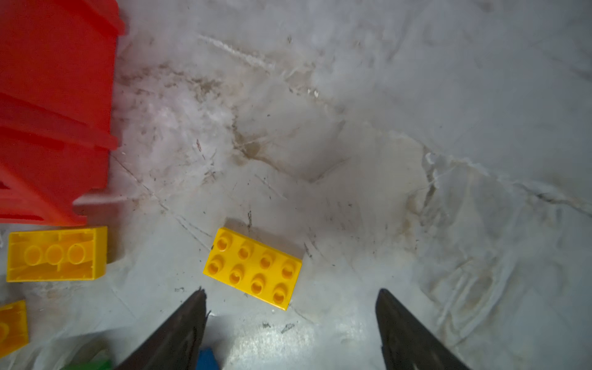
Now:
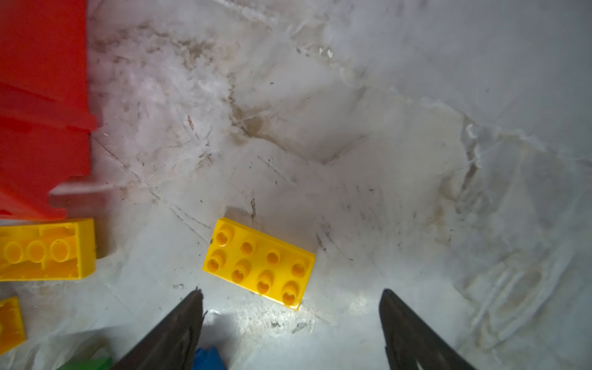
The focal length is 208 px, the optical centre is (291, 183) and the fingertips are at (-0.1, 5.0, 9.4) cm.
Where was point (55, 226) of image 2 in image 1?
[74, 232]
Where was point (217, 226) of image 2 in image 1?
[218, 234]
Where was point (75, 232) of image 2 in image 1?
[93, 237]
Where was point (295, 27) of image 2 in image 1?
[288, 72]
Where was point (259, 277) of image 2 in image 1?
[253, 279]
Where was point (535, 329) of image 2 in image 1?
[490, 327]
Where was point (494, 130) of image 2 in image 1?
[447, 158]
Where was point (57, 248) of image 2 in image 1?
[74, 251]
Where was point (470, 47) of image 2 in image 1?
[427, 93]
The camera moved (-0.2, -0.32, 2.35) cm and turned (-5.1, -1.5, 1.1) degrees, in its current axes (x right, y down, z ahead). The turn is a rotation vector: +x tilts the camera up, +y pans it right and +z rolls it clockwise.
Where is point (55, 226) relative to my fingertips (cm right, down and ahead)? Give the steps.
In image 1: (74, 232)
Lens distortion: small
With the camera's turn undone = (74, 232) rotated by (5.1, 1.5, -1.1) degrees = (89, 216)
Shift in x = 89 - 55 = 34 px
Pixels from centre = 89 - 291 = -202 px
Depth = (focal length · move right - pixels from centre · move ahead) / shift = (208 · (-0.2) - (-202) · 2.35) / 34 = (-41.6 - (-474.7)) / 34 = 433.1 / 34 = 12.7 cm
Right of the camera ≈ -14.5 cm
Down from the camera ≈ 2.5 cm
From the fingertips = (right, down, depth) - fingertips = (-14.5, 2.5, 12.7) - (-0.1, 5.0, 9.4) = (-14.4, -2.5, 3.3) cm
Between the fingers? no
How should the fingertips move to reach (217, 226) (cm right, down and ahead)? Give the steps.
In image 1: (218, 234)
Lens distortion: small, but non-square pixels can throw off triangulation
Depth ≈ 12.8 cm
Right of the camera ≈ -4.6 cm
Down from the camera ≈ 2.5 cm
From the fingertips = (right, down, depth) - fingertips = (-4.6, 2.5, 12.8) - (-0.1, 5.0, 9.4) = (-4.5, -2.5, 3.4) cm
Between the fingers? no
